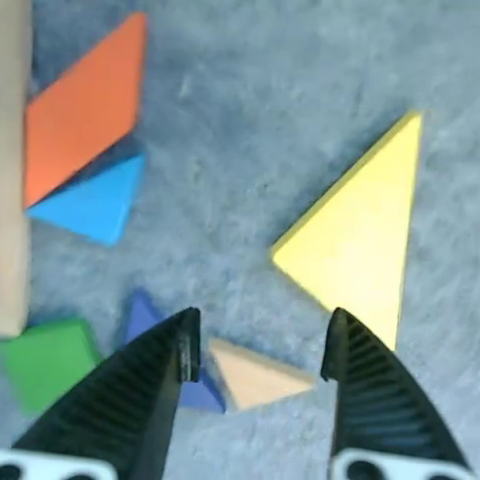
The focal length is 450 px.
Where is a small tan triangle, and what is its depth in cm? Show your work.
Pixel: (258, 376)
Endpoints: (243, 410), (264, 356)
Apparent size = sqrt((264 - 243)^2 + (410 - 356)^2) = 58 px
Real size ≈ 2.5 cm
Depth = focal length * real size / apparent size = 450 * 2.5 / 58 = 19.4 cm
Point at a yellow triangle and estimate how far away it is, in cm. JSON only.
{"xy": [358, 243], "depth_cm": 16.5}
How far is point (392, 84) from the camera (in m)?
0.15
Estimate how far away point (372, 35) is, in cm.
14.8
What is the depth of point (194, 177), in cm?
16.5
